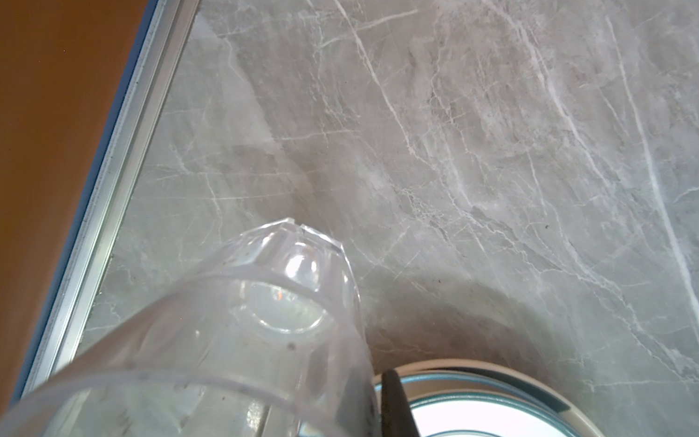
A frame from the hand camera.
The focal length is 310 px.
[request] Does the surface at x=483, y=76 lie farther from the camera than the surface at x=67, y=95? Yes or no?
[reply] No
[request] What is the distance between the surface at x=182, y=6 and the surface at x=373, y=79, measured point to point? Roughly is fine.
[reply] About 0.14 metres
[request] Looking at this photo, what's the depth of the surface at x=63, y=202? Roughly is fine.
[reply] About 0.23 metres
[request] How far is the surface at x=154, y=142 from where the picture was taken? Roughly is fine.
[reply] About 0.22 metres
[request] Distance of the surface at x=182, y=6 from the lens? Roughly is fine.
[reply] About 0.22 metres
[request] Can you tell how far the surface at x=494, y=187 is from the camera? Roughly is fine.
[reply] About 0.19 metres
